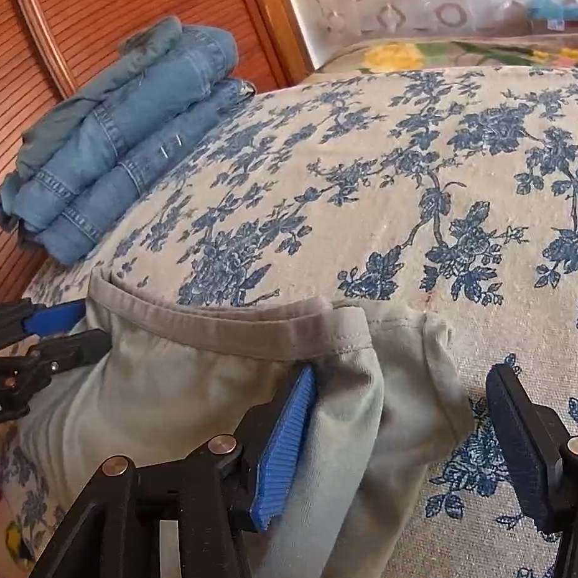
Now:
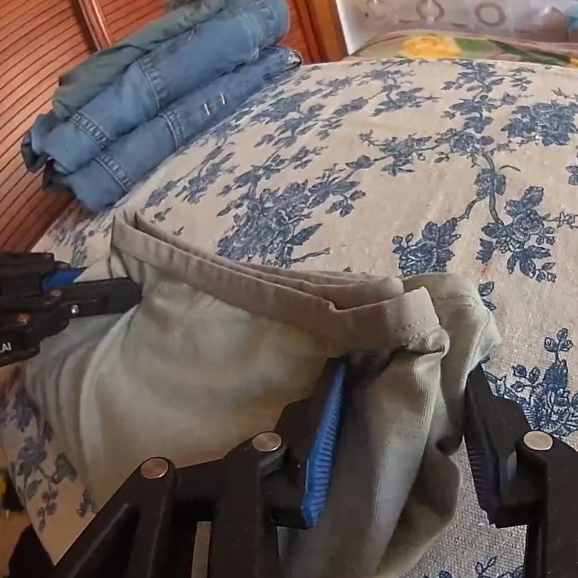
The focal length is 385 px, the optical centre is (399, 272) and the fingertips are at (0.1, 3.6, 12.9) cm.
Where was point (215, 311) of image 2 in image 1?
[170, 352]
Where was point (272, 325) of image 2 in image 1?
[218, 359]
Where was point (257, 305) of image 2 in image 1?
[202, 341]
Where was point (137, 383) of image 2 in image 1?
[114, 428]
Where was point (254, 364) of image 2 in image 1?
[210, 399]
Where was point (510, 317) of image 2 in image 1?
[455, 348]
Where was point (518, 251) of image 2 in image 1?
[463, 275]
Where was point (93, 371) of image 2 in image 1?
[73, 421]
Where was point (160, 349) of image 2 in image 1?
[130, 394]
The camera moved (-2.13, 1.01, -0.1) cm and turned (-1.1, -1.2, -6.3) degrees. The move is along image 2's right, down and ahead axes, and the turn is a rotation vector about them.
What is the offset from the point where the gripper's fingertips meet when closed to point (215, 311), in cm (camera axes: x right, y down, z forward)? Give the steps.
Same point in image 1: (170, 352)
Lens distortion: too large to triangulate
Estimated depth: about 14.8 cm
Right of the camera: about -7.7 cm
Down from the camera: about 1.6 cm
Offset = (right, down, depth) - fingertips = (-7.7, 1.6, 14.8) - (0.1, 3.6, 12.9) = (-7.8, -2.0, 1.9) cm
Is that point where the fingertips would close? no
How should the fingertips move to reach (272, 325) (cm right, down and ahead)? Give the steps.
Same point in image 1: (218, 359)
Lens distortion: too large to triangulate
Estimated depth: about 13.8 cm
Right of the camera: about -4.8 cm
Down from the camera: about 2.0 cm
Offset = (right, down, depth) - fingertips = (-4.8, 2.0, 13.8) - (0.1, 3.6, 12.9) = (-4.9, -1.6, 0.9) cm
Is that point where the fingertips would close? maybe
